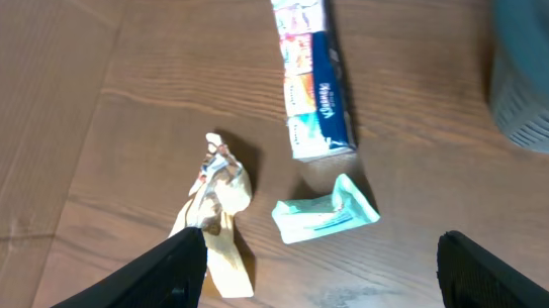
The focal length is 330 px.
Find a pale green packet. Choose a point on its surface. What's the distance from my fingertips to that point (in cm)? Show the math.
Where the fingertips would meet: at (318, 246), depth ≈ 9.5 cm
Pale green packet: at (309, 219), depth ≈ 38.9 cm
Ahead = object depth − fingertip depth = 38.9 − 9.5 = 29.4 cm
Right of the fingertips ≈ -1.3 cm
Down from the fingertips ≈ 7.2 cm
Distance = √(ahead² + right² + down²) = √(29.4² + (-1.3)² + 7.2²) = 30.3 cm
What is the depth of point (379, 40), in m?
0.468
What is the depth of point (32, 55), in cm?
49.5
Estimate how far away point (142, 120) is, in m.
0.558
